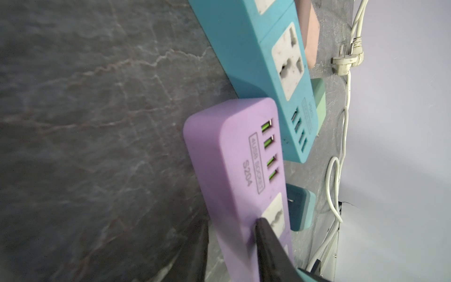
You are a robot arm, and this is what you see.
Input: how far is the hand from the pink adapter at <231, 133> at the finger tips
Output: approximately 0.058m
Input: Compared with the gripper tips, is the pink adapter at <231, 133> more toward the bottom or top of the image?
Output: top
